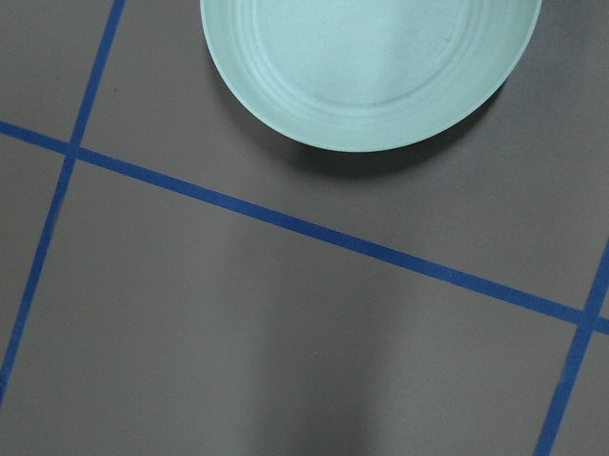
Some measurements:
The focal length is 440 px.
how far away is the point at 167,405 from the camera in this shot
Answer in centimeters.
34.3 centimetres, roughly.
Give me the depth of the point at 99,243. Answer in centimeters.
35.3 centimetres, roughly.
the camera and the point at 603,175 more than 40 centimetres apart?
no
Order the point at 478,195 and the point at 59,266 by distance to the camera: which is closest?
The closer one is the point at 478,195.
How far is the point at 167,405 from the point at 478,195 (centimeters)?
Looks like 28.2 centimetres.
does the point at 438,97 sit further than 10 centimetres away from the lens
yes
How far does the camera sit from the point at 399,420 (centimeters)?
I'd estimate 31.4 centimetres.
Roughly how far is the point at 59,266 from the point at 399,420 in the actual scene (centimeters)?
My estimate is 29.2 centimetres.
